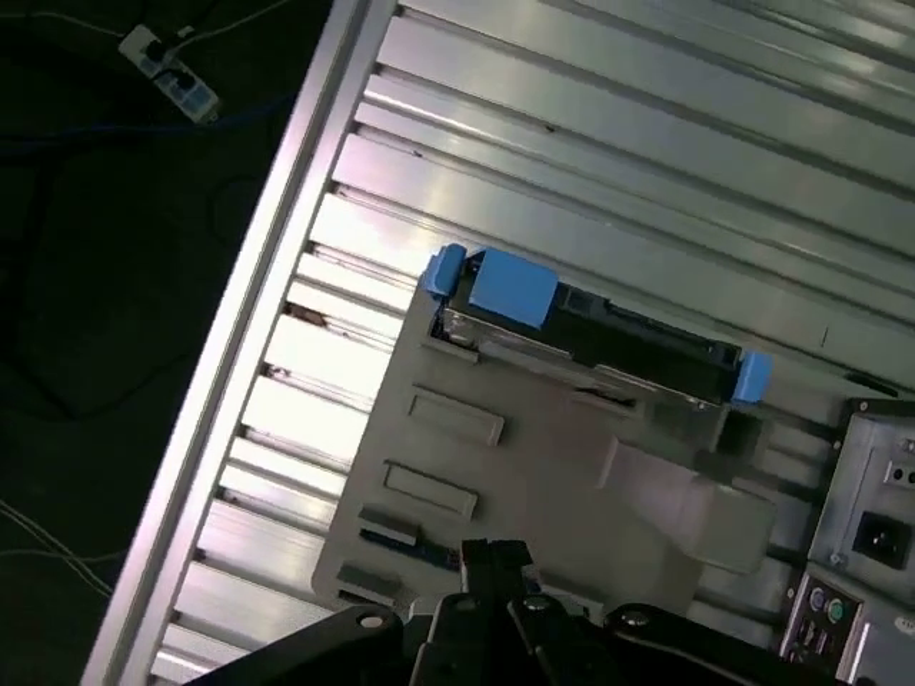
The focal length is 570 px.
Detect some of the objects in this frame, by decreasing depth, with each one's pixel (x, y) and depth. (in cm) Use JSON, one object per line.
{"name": "white power strip", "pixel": [198, 102], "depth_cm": 115.7}
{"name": "black and blue bracket", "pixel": [516, 295], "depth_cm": 18.9}

